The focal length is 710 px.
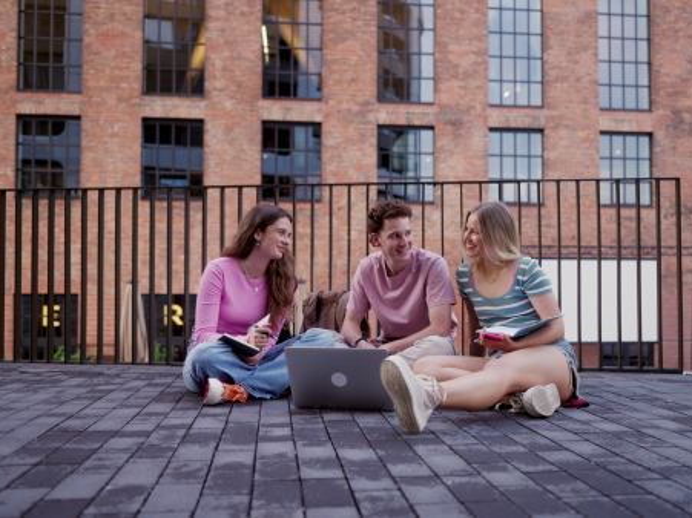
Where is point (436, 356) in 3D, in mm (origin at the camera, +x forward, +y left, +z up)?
(3413, -440, -473)

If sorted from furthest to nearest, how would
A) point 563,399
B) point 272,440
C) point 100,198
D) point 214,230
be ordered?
point 214,230 > point 100,198 > point 563,399 > point 272,440

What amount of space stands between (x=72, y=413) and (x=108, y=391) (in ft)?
2.64

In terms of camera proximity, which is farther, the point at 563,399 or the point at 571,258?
the point at 571,258

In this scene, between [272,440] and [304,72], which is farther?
[304,72]

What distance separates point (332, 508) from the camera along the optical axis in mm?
1803

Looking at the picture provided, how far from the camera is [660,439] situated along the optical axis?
2674mm

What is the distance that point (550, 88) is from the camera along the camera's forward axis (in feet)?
52.7

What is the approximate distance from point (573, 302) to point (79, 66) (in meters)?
11.8

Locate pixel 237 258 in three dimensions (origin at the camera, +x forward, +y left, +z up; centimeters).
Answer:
(411, 63, 0)

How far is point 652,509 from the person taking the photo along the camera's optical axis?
1772 mm

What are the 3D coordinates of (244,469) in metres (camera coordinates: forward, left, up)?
(2.21, 0.31, -0.66)

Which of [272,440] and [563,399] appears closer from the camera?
[272,440]

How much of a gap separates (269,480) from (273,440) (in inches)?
23.9

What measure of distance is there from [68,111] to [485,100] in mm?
9113

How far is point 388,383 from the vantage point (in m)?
2.66

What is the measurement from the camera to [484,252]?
3.51m

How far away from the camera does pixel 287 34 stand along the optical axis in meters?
15.9

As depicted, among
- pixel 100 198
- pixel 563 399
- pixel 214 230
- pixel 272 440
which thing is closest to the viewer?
pixel 272 440

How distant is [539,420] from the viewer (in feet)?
10.3

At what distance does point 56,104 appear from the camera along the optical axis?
15293 millimetres

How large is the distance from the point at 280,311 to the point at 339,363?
0.91m

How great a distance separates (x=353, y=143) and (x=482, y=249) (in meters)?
12.3
